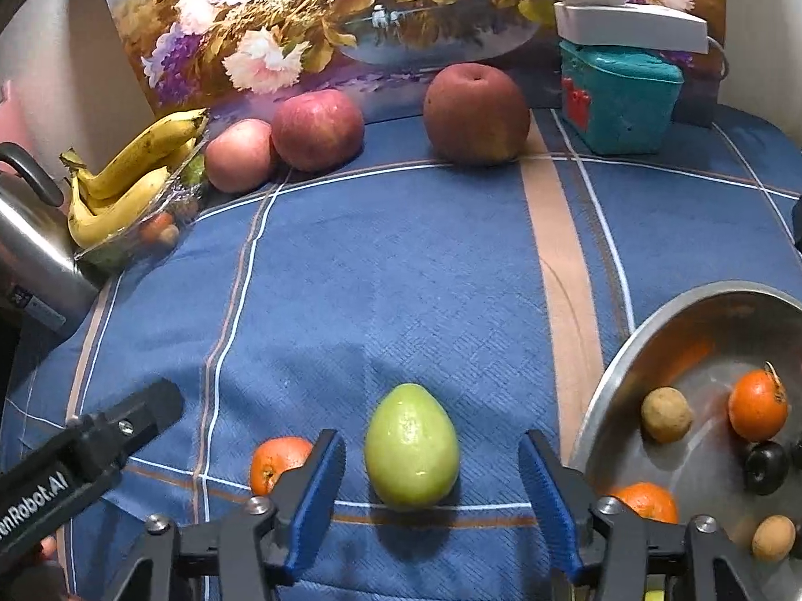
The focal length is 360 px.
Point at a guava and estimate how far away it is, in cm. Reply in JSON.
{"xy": [412, 447], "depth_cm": 12.8}
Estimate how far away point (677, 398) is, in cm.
12.8
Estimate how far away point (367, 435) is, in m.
0.14
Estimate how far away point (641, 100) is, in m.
0.17
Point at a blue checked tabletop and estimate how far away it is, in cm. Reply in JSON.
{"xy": [407, 272], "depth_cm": 19.5}
